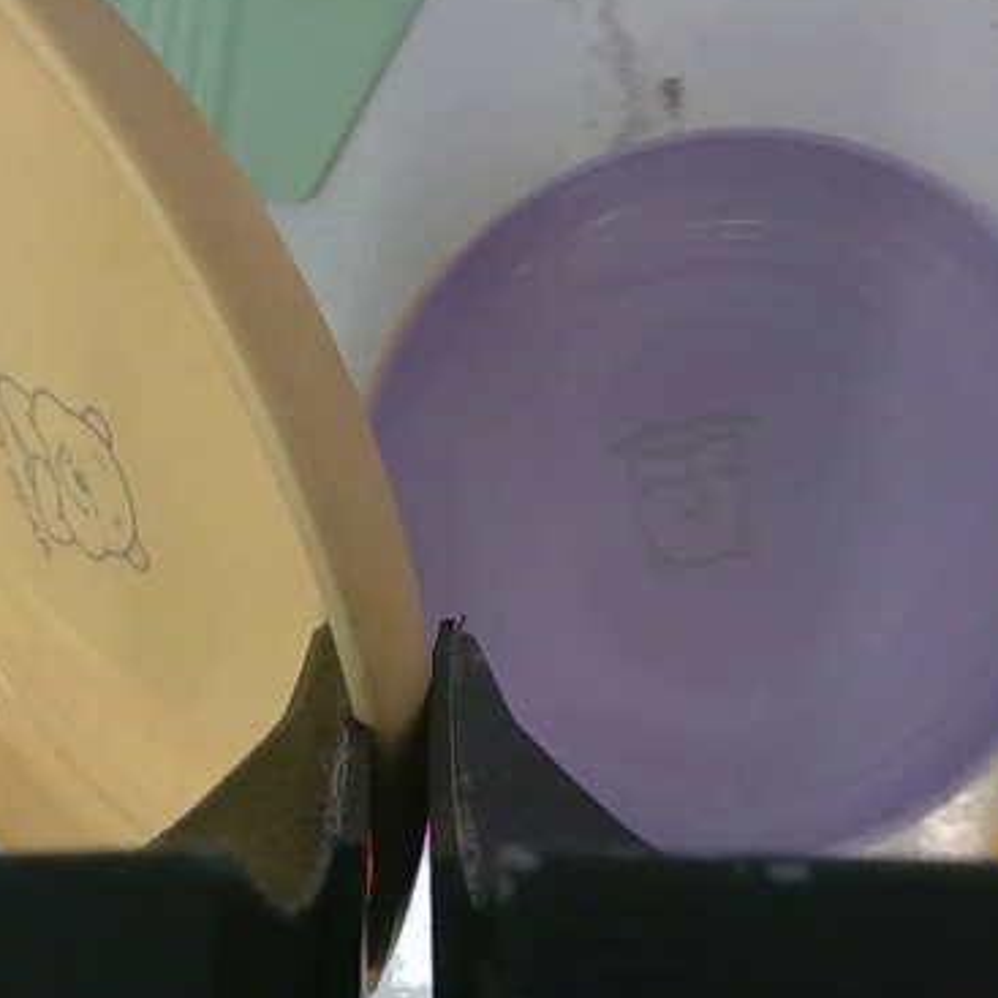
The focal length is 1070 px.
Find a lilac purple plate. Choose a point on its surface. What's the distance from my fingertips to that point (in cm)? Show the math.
Where the fingertips would meet: at (405, 654), depth ≈ 14.9 cm
Lilac purple plate: at (741, 428), depth ≈ 31.2 cm
Ahead = object depth − fingertip depth = 31.2 − 14.9 = 16.3 cm
Right of the fingertips ≈ 9.6 cm
Down from the fingertips ≈ -4.3 cm
Distance = √(ahead² + right² + down²) = √(16.3² + 9.6² + (-4.3)²) = 19.4 cm
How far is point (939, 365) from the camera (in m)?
0.285
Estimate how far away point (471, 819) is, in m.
0.082
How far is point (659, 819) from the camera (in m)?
0.287
